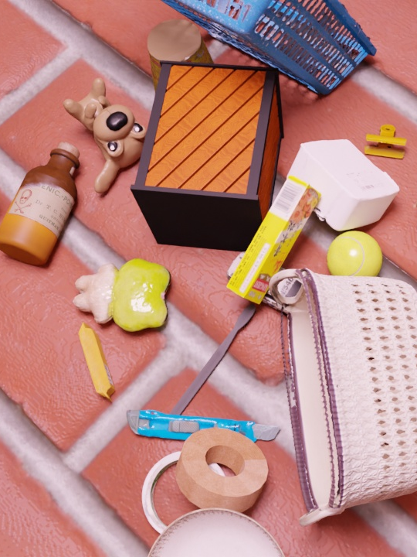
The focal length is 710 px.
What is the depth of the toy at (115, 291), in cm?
84.8
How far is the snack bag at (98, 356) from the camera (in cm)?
82.6
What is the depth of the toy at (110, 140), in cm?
91.2
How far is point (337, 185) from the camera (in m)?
0.814
